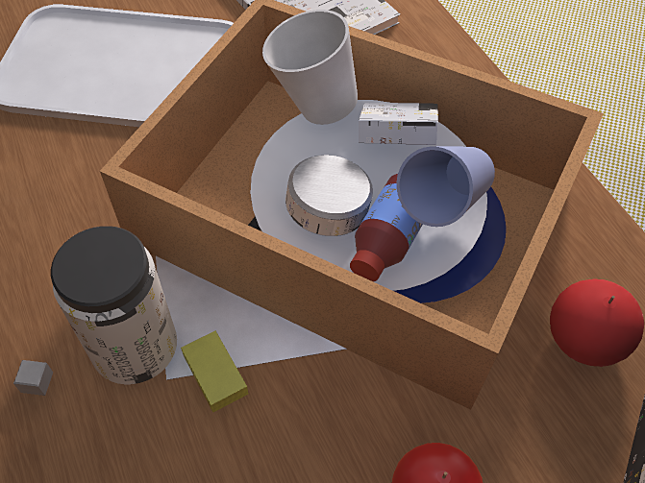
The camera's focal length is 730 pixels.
Distance from camera: which is greater, the cube located at (33, 377) or the tray located at (99, 62)? Reply in plain English.
Ranking the cube located at (33, 377) and the tray located at (99, 62) by depth, the farther comes out as the tray.
Distance from camera: which is greater, pixel (352, 126) or pixel (413, 376)? Reply in plain English.
Ranking pixel (352, 126) and pixel (413, 376) by depth, the farther comes out as pixel (352, 126).
Distance from camera: which is greater, the bottle located at (384, 234) or pixel (75, 19)? Reply in plain English.
Ranking the bottle located at (384, 234) and pixel (75, 19) by depth, the farther comes out as pixel (75, 19).
What's the z-distance of the cup located at (443, 182) from the camera? Reply in plain English.
The cup located at (443, 182) sits 0.734 metres from the camera.
Checking: how far is pixel (594, 365) from my camera right now? Reply in plain English.
The camera is separated from pixel (594, 365) by 0.691 metres.
Not the pixel distance, the real one: how far is the cup located at (443, 182) from pixel (288, 134)? Reply in plain English.
The real-world distance between the cup located at (443, 182) and pixel (288, 134) is approximately 0.178 metres.
